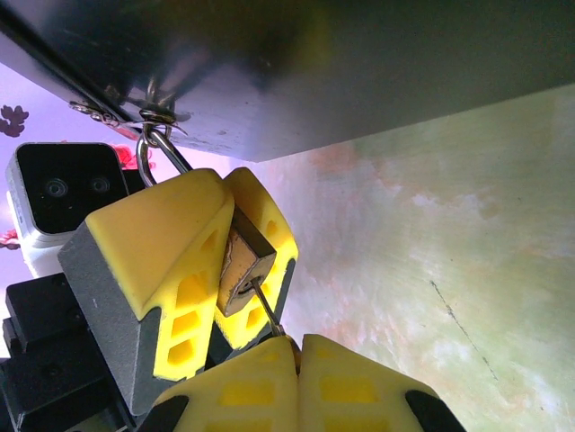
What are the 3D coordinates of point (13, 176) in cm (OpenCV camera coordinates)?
(-11.5, -1.6, 14.4)

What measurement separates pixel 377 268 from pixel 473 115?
0.285ft

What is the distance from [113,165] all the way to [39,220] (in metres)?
0.042

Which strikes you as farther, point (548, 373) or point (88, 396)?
point (88, 396)

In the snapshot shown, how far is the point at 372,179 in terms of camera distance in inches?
6.71

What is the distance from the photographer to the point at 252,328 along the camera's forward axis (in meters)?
0.123

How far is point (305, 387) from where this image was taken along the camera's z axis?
2.58 inches

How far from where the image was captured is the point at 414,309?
0.142m

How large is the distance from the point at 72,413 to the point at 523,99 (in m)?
0.163

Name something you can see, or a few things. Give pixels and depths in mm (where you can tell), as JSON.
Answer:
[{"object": "key", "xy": [266, 312]}, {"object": "small brass padlock", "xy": [242, 261], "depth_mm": 95}]

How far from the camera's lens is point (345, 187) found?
202 millimetres

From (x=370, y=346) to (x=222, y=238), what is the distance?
0.124 meters

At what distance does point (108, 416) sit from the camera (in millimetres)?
117

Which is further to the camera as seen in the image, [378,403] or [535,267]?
[535,267]

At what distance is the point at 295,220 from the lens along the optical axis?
0.312m

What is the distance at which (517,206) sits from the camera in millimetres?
93

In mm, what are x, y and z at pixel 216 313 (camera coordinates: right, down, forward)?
(-23, 30, 108)

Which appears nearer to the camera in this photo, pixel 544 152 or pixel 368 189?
pixel 544 152
